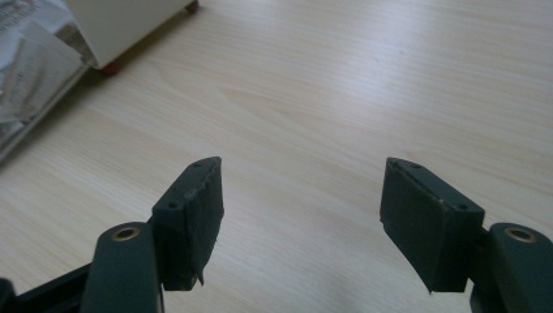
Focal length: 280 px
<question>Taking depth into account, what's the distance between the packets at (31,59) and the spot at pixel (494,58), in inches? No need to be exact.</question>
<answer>14</answer>
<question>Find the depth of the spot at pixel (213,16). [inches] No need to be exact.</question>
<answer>12</answer>
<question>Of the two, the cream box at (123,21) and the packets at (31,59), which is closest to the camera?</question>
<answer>packets</answer>
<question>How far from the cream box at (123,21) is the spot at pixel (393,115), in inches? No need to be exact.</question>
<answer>9</answer>
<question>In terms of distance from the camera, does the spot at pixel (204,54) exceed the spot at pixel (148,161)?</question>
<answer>Yes</answer>
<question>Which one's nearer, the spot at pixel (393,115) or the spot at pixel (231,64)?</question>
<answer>spot at pixel (393,115)</answer>
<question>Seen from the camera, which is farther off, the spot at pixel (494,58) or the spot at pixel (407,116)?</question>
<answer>spot at pixel (494,58)</answer>
